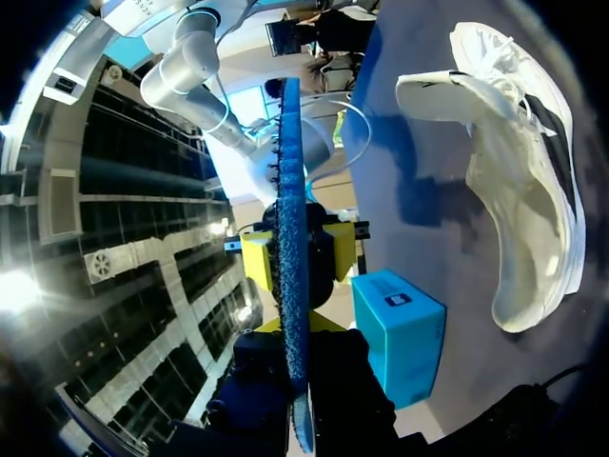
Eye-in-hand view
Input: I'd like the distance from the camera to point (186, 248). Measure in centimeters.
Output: 473.0 cm
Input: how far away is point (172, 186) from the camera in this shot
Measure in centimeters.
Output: 449.4 cm
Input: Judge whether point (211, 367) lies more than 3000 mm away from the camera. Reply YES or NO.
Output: YES
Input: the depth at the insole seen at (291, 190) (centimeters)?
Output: 6.6 cm
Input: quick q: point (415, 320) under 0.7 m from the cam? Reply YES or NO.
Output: YES
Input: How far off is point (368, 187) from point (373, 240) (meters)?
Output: 0.216 m
